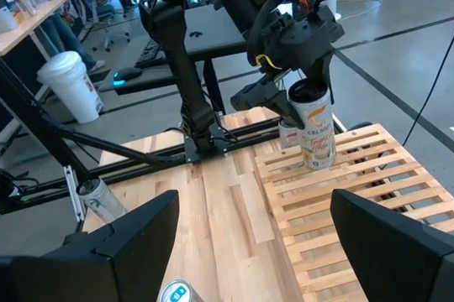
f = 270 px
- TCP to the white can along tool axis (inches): 11.5
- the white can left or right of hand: right
